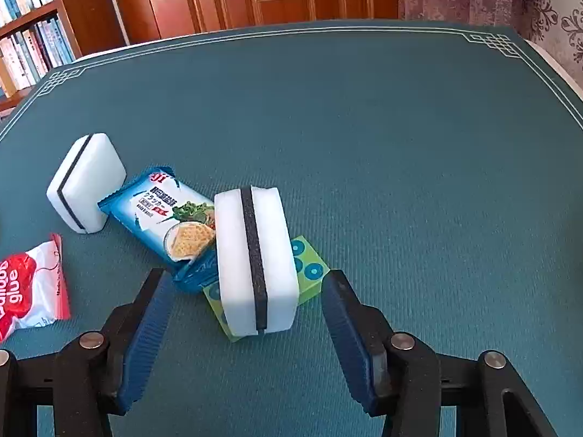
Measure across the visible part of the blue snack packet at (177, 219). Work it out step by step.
Physical size ≈ 4.4 cm
Edge pixels: (150, 248), (202, 195)
Size in the image = √((202 − 150)² + (248 − 195)²) = 74 px
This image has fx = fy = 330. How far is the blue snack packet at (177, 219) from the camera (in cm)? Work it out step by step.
Depth = focal length × physical size ÷ size in the image = 330 × 4.4 ÷ 74 = 19.6 cm
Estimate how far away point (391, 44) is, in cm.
33.8
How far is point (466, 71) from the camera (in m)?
0.281
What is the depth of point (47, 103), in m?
0.404
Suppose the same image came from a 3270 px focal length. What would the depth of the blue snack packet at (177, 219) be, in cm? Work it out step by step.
Depth = focal length × physical size ÷ size in the image = 3270 × 4.4 ÷ 74 = 194.4 cm
